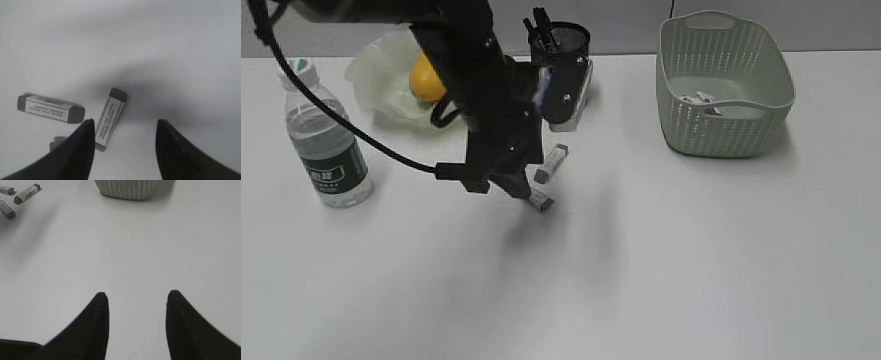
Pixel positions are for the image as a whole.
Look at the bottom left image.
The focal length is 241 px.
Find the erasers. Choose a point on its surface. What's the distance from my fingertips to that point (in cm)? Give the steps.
Where the fingertips would meet: at (139, 309), depth ~ 12.1 cm
Erasers: at (28, 193), depth ~ 51.2 cm
Forward = object depth - fingertip depth = 51.2 - 12.1 = 39.1 cm
Right of the fingertips ~ -23.6 cm
Down from the fingertips ~ -16.2 cm
Distance = sqrt(forward**2 + right**2 + down**2) = sqrt(39.1**2 + (-23.6)**2 + (-16.2)**2) = 48.5 cm
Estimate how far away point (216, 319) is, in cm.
35.1
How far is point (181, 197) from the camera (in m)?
0.516
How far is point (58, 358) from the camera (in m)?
0.067
